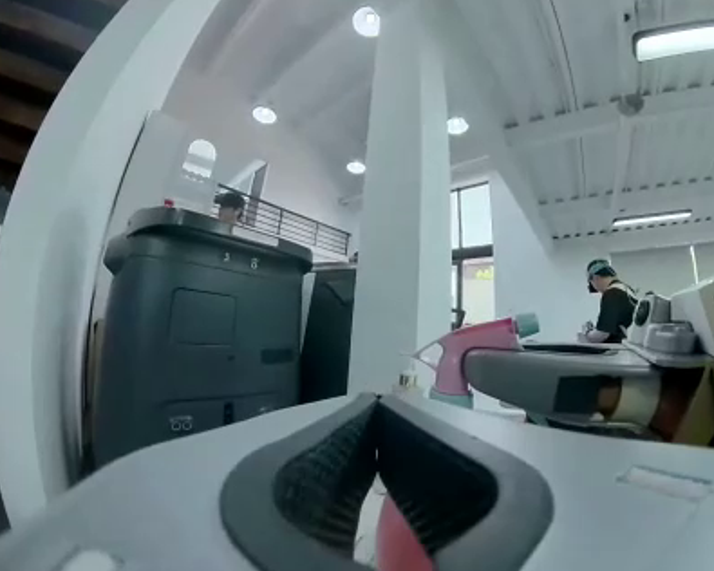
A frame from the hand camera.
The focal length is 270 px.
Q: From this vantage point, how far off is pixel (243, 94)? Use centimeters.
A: 475.6 centimeters
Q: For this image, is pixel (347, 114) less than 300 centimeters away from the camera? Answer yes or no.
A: no
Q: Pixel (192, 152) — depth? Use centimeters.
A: 141.2 centimeters
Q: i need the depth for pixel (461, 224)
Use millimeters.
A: 5458 millimeters
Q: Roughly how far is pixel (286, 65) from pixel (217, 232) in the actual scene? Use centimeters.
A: 513.8 centimeters
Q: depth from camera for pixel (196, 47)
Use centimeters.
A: 342.4 centimeters
